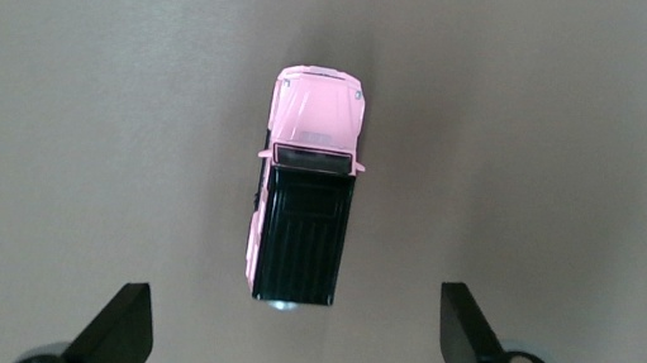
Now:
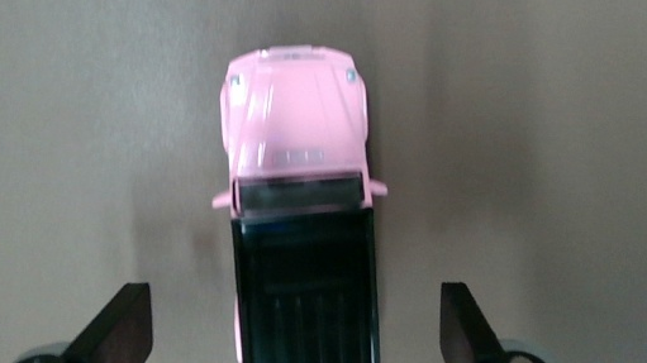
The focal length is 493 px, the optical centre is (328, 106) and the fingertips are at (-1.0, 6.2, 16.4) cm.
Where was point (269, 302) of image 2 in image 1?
[283, 219]
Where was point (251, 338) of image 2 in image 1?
[267, 238]
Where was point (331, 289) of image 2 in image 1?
[321, 219]
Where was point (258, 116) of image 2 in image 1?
[296, 109]
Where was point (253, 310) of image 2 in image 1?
[273, 222]
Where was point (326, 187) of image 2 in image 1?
[328, 159]
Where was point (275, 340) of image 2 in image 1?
[281, 243]
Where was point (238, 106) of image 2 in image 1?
[285, 99]
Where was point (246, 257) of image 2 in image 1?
[275, 190]
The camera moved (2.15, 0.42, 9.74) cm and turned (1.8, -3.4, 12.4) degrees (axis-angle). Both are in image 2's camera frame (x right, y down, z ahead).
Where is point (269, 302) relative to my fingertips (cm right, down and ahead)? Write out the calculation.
Same point in image 1: (283, 219)
Lens distortion: small
Without the rotation = (283, 219) rotated by (-1.8, 3.4, -12.4) degrees = (339, 239)
Shift in x = 339 - 269 = 70 px
Pixels from centre = 339 - 328 = 11 px
Depth = (focal length * move right - pixels from centre * move ahead) / shift = (493 * 2.15 - 11 * 9.74) / 70 = (1059.95 - 107.14) / 70 = 952.81 / 70 = 13.6 cm
Right of the camera = (x - centre x) * depth / focal length = (269 - 328) * 13.6 / 493 = -1.6 cm
Down from the camera = (y - centre y) * depth / focal length = (302 - 106) * 13.6 / 493 = 5.4 cm
From the fingertips = (right, down, depth) - fingertips = (-1.6, 5.4, 13.6) - (-1.0, 6.2, 16.4) = (-0.6, -0.8, -2.8) cm
Between the fingers? maybe
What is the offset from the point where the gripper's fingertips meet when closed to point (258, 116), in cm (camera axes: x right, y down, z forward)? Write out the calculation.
Same point in image 1: (296, 109)
Lens distortion: small
Without the rotation = (296, 109) rotated by (-1.8, 3.4, -12.4) degrees = (328, 128)
Shift in x = 328 - 258 = 70 px
Pixels from centre = 328 - 328 = 0 px
Depth = (focal length * move right - pixels from centre * move ahead) / shift = (493 * 2.15 - 0 * 9.74) / 70 = (1059.95 - 0) / 70 = 1059.95 / 70 = 15.1 cm
Right of the camera = (x - centre x) * depth / focal length = (258 - 328) * 15.1 / 493 = -2.1 cm
Down from the camera = (y - centre y) * depth / focal length = (116 - 106) * 15.1 / 493 = 0.3 cm
From the fingertips = (right, down, depth) - fingertips = (-2.1, 0.3, 15.1) - (-1.0, 6.2, 16.4) = (-1.1, -5.9, -1.3) cm
Between the fingers? no
